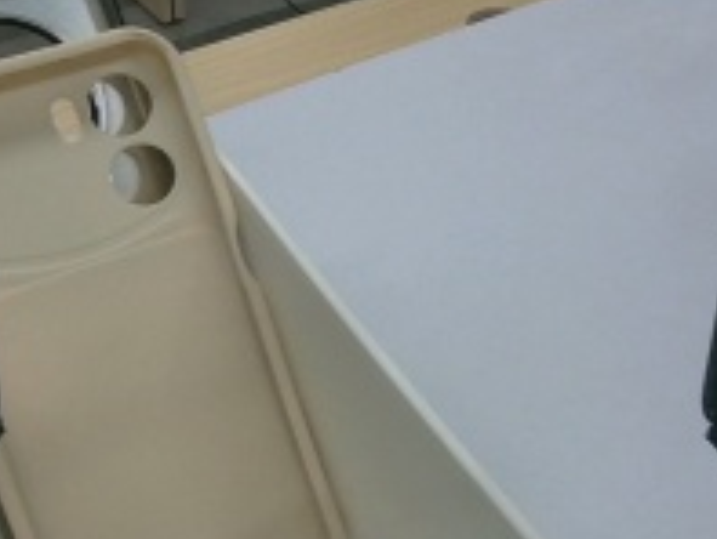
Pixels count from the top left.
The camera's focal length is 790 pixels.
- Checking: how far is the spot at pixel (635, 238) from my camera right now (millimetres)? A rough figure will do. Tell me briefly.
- The spot at pixel (635, 238) sits about 362 millimetres away.
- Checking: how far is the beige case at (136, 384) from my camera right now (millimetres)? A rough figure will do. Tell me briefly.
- The beige case at (136, 384) sits about 216 millimetres away.
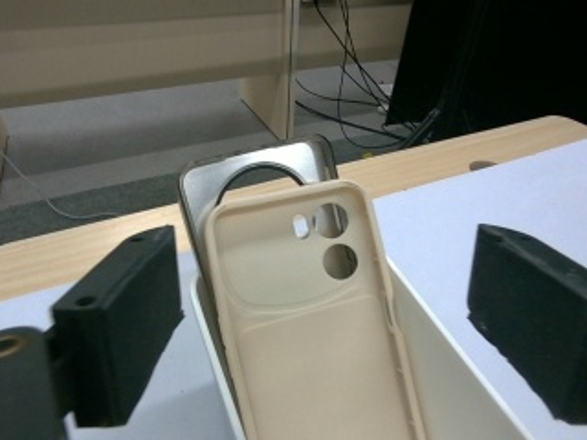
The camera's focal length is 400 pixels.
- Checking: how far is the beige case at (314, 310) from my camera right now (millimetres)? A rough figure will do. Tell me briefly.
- The beige case at (314, 310) sits about 192 millimetres away.
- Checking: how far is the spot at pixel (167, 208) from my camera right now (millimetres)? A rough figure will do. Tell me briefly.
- The spot at pixel (167, 208) sits about 415 millimetres away.
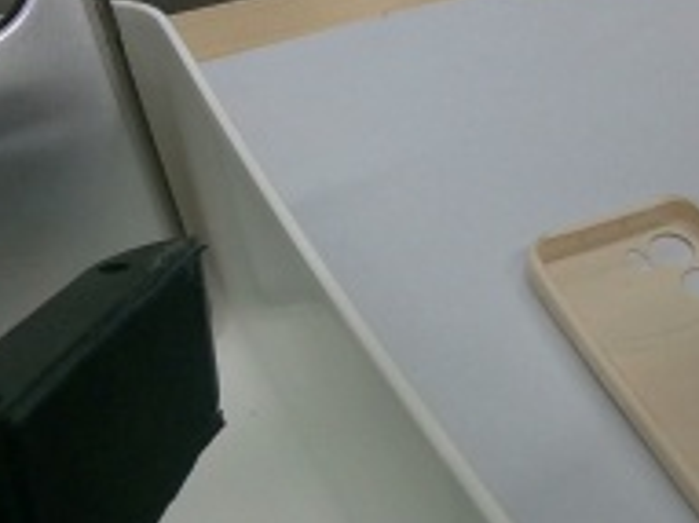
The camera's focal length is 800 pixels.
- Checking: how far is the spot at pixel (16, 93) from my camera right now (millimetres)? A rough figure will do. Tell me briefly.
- The spot at pixel (16, 93) sits about 235 millimetres away.
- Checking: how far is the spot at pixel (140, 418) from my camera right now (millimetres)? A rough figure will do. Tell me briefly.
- The spot at pixel (140, 418) sits about 86 millimetres away.
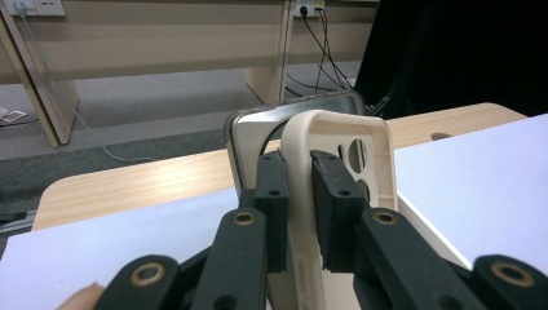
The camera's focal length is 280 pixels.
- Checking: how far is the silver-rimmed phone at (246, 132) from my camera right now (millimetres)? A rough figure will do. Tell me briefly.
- The silver-rimmed phone at (246, 132) sits about 118 millimetres away.
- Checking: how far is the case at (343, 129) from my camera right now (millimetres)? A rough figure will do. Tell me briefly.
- The case at (343, 129) sits about 156 millimetres away.
